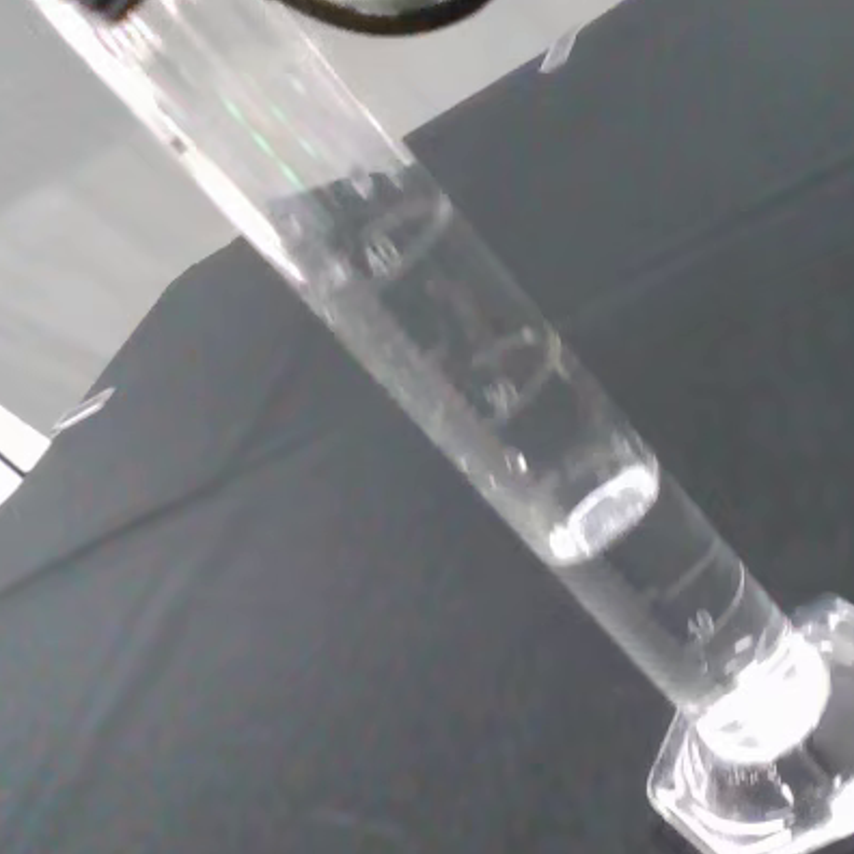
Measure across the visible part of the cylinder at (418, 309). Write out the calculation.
Physical span ≈ 2.6 cm
Edge pixels: (361, 362), (485, 249)
Apparent span = √((485 − 361)² + (362 − 249)²) = 168 px
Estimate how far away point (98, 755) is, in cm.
43.4
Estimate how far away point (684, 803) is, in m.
0.256
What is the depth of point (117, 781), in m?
0.413
